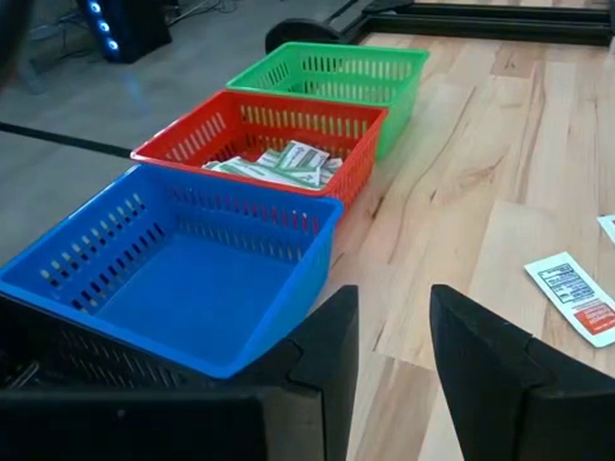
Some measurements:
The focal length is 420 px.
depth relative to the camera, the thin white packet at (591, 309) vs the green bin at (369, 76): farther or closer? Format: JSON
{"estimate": "closer"}
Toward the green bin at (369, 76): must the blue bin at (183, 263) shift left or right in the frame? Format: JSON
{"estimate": "right"}
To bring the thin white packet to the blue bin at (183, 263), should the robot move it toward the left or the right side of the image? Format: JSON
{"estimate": "left"}
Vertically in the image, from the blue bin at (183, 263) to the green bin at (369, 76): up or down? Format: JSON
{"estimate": "up"}
